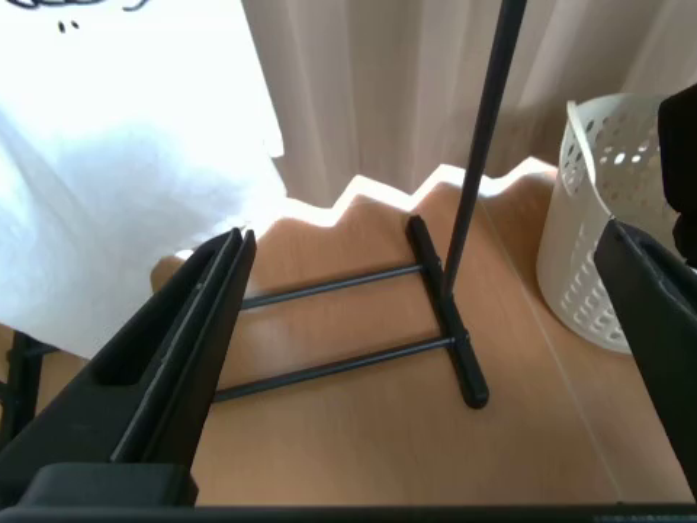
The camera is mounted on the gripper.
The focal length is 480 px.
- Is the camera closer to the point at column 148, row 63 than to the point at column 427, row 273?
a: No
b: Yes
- b
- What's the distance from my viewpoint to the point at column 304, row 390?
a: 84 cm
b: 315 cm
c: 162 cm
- a
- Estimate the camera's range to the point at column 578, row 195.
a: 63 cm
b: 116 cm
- a
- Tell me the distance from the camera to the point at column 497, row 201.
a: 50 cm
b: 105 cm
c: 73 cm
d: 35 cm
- b
